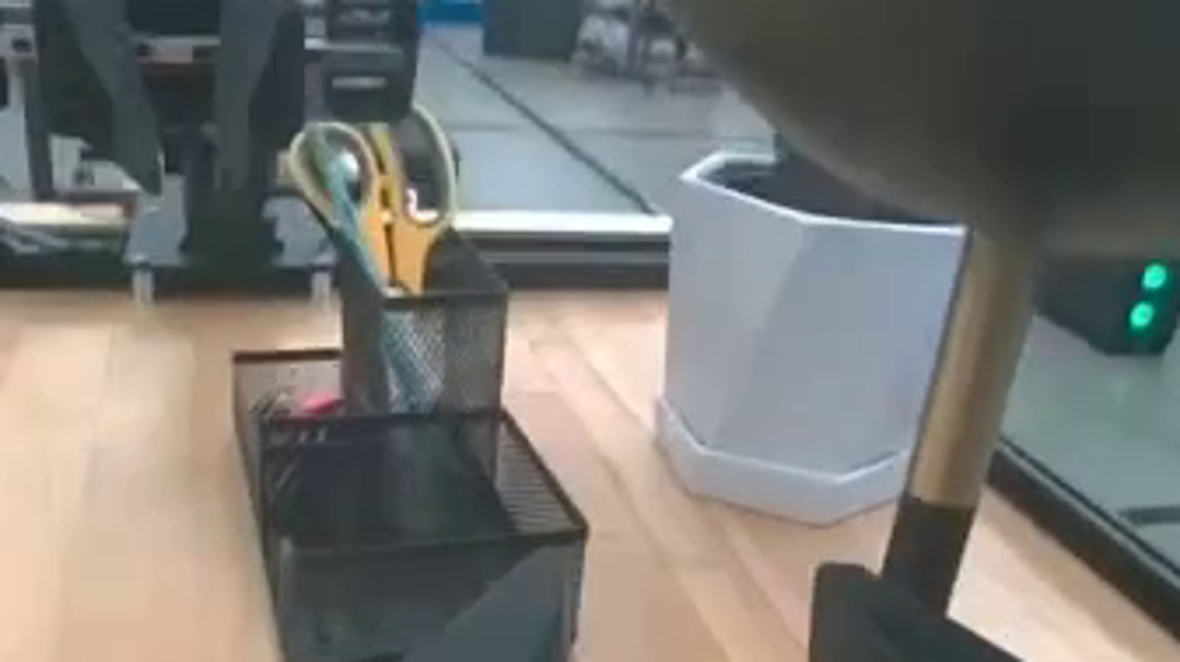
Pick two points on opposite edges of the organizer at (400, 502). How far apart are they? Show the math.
True span ≈ 12.2 cm
Edge pixels: (259, 525), (544, 467)
Span in pixels = √((544 − 259)² + (525 − 467)²) = 291 px
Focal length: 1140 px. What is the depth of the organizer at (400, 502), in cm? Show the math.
Depth = focal length × true span ÷ span in pixels = 1140 × 12.2 ÷ 291 = 47.8 cm
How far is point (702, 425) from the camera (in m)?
0.542
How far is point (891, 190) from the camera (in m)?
0.200
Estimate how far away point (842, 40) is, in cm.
16.3
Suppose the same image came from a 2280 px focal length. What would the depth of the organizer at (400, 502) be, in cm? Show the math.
Depth = focal length × true span ÷ span in pixels = 2280 × 12.2 ÷ 291 = 95.6 cm
